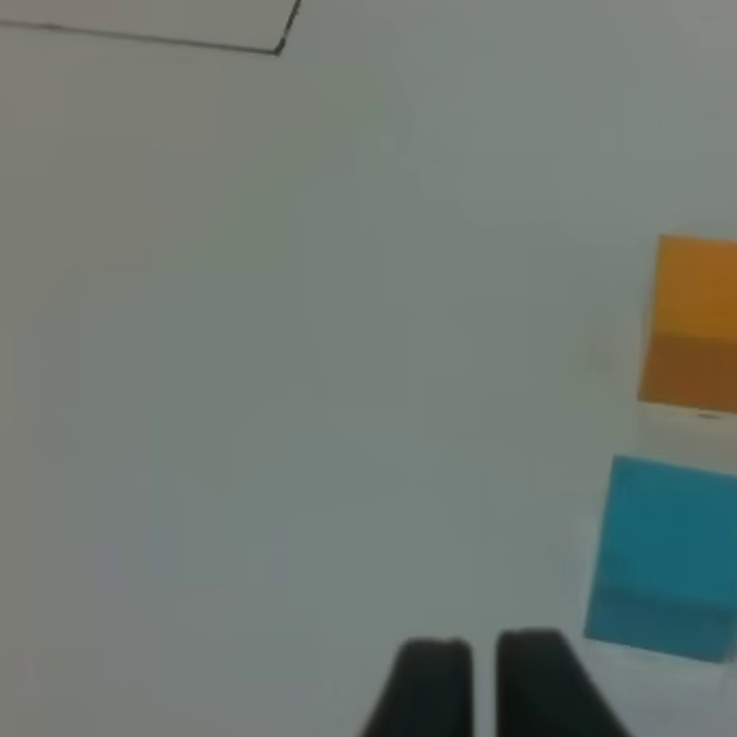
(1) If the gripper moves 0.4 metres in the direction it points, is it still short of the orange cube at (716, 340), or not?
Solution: no
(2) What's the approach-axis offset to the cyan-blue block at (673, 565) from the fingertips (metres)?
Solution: It's 0.205 metres.
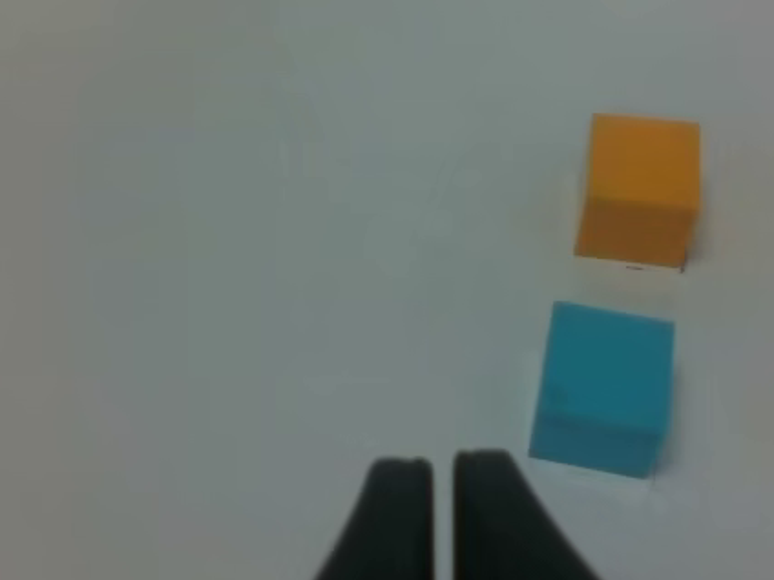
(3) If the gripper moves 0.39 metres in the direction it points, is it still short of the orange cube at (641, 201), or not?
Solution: no
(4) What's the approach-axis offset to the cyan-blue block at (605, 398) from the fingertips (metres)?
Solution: It's 0.204 metres.
